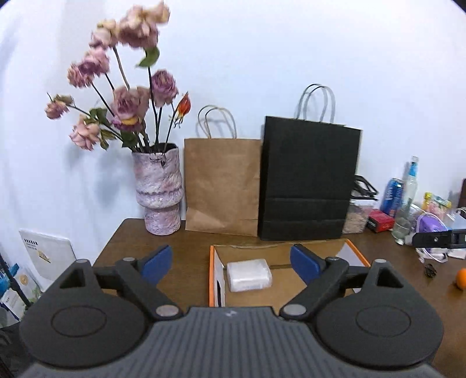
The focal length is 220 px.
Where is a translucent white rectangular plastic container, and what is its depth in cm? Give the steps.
Position in the image: (249, 275)
Edges: (227, 278), (271, 272)
Size in pixels = √((271 - 227)² + (278 - 272)²) = 44 px
Physical size ≈ 9.0 cm
Distance = focal length · physical size / size in pixels = 220 · 9.0 / 44 = 45.0 cm
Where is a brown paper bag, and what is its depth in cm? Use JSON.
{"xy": [223, 186], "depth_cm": 58.9}
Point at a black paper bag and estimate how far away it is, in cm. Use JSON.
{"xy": [309, 180], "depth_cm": 54.1}
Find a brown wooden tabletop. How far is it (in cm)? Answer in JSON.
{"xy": [186, 250], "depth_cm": 54.6}
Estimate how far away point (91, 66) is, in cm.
28.4
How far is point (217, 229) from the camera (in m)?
0.62
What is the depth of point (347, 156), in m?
0.51
